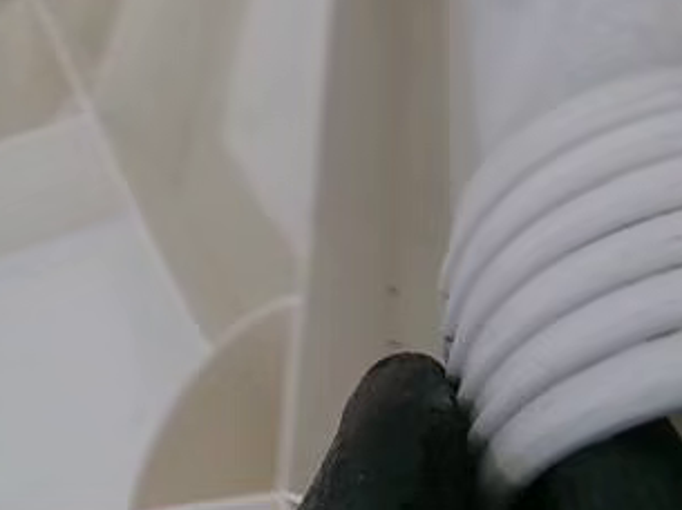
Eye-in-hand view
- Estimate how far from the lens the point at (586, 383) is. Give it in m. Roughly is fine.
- Roughly 0.07 metres.
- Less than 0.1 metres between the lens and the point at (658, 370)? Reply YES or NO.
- YES
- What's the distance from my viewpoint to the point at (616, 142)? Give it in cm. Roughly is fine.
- Roughly 7 centimetres from the viewpoint.
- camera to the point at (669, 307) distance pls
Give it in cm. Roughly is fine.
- Estimated at 6 centimetres.
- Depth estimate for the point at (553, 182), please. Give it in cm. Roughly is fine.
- That's 8 centimetres.
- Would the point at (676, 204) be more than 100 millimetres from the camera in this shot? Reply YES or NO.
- NO
